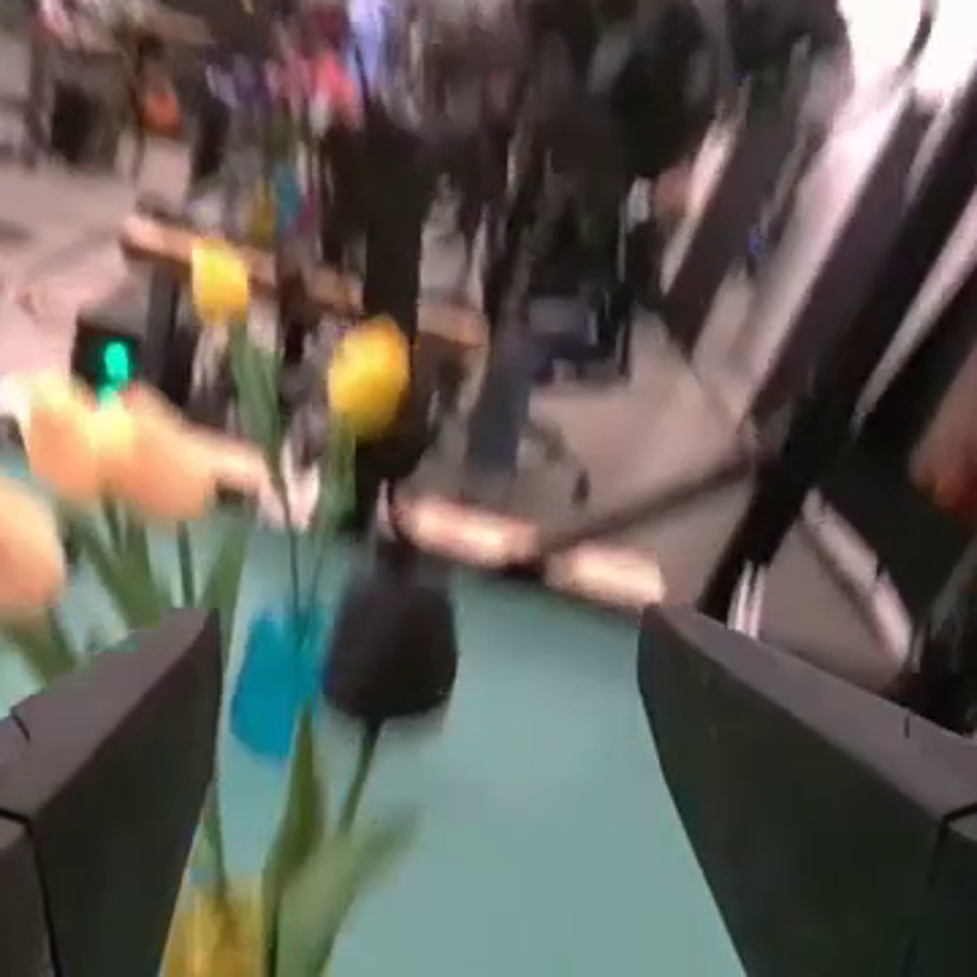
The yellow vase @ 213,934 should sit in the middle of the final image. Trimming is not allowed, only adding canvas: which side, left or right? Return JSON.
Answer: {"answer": "left"}
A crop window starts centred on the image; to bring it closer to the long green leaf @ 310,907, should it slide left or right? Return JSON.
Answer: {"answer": "left"}
